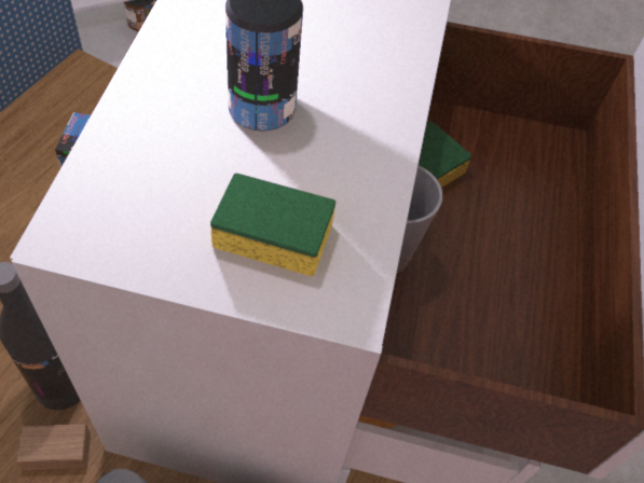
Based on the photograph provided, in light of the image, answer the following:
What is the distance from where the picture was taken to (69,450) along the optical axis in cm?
91.1

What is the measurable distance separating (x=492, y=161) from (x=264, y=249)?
1.358 ft

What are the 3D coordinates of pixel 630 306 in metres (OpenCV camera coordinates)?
(0.268, 0.057, 0.645)

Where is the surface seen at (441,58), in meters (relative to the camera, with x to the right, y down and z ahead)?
(0.144, -0.222, 0.883)

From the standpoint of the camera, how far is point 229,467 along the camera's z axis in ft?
2.876

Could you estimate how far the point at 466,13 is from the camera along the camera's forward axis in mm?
2742

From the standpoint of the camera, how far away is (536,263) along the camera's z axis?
0.801m

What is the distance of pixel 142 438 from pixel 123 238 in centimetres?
37.3

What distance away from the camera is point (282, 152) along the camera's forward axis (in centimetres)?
66.3

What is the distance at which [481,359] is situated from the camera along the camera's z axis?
2.385ft

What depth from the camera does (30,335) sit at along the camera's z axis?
81.8 cm

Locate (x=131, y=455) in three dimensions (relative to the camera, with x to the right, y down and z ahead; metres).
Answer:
(-0.258, 0.289, 0.940)

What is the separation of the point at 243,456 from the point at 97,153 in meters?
0.399

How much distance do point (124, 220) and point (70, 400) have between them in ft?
1.553

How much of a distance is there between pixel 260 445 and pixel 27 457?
1.119 feet

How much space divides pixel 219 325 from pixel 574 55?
537mm

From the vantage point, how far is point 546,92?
0.892 m

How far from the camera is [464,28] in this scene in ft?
2.770
